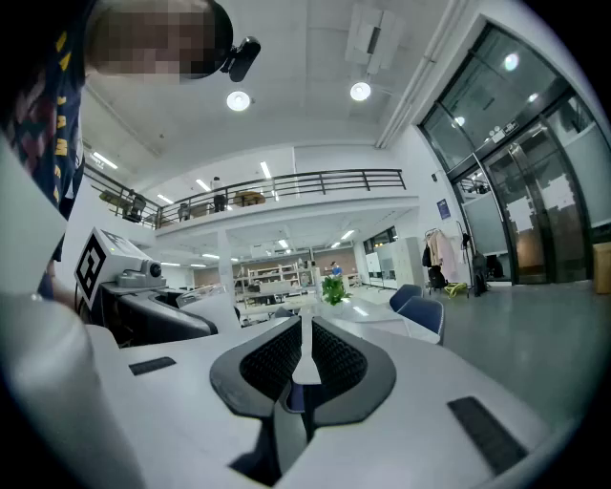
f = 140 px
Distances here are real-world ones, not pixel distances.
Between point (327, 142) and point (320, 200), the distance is 2.4 metres.
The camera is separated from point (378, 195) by 3.4 metres.
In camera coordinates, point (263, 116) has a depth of 3.5 metres.
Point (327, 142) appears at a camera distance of 4.0 metres.
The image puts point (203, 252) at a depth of 4.7 metres.
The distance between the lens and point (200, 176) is 4.4 metres.
